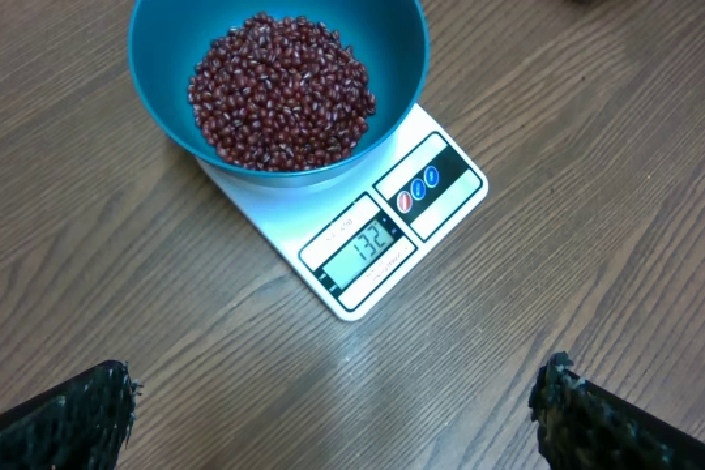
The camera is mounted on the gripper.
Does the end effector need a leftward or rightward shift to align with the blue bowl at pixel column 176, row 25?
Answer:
Left.
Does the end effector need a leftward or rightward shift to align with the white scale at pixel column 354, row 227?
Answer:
Right.
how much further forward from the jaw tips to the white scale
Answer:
About 199 millimetres.
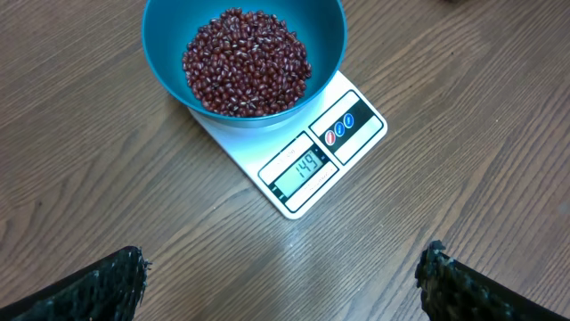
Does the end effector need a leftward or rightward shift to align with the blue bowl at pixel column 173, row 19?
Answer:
Left.
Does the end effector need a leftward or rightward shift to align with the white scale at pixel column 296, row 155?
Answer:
Right.
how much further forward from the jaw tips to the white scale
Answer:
About 199 millimetres.
